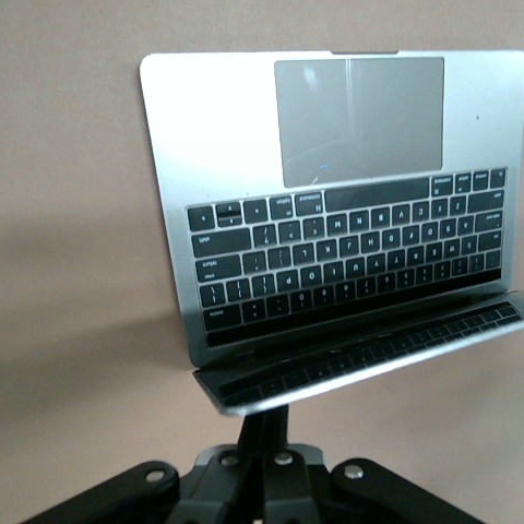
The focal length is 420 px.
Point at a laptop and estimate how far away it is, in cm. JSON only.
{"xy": [338, 186], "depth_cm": 31.5}
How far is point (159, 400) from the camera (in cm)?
31.6
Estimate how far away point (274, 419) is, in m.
0.143
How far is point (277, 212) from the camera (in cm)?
30.3
